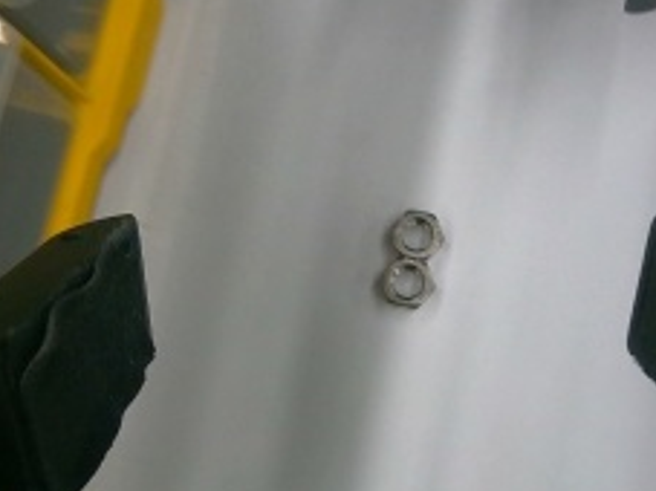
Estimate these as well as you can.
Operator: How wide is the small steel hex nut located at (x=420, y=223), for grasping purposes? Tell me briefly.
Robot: I'd estimate 0.021 m.
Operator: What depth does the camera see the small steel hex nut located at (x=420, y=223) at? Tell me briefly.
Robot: Roughly 0.276 m.
